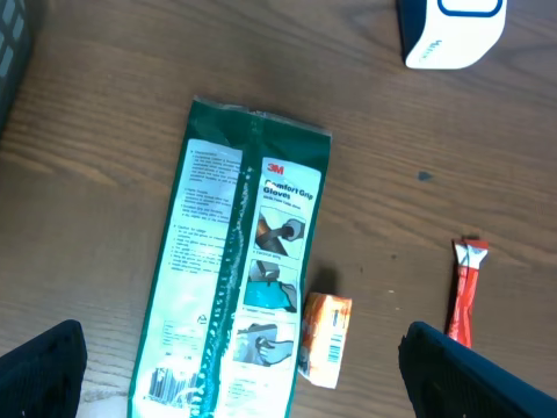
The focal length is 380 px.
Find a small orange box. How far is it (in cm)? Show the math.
Pixel: (326, 317)
Opposite edges: (314, 384), (330, 295)
Apparent span = sqrt((330 - 314)^2 + (384 - 295)^2) = 90 px
True span ≈ 7.5 cm
Depth = focal length * true span / apparent span = 380 * 7.5 / 90 = 31.7 cm
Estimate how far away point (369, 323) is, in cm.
37.7
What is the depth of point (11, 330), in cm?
33.5
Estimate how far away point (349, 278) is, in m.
0.382
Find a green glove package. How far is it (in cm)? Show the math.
Pixel: (216, 364)
Opposite edges: (159, 256), (303, 285)
Apparent span = sqrt((303 - 159)^2 + (285 - 256)^2) = 147 px
True span ≈ 13.0 cm
Depth = focal length * true span / apparent span = 380 * 13.0 / 147 = 33.6 cm
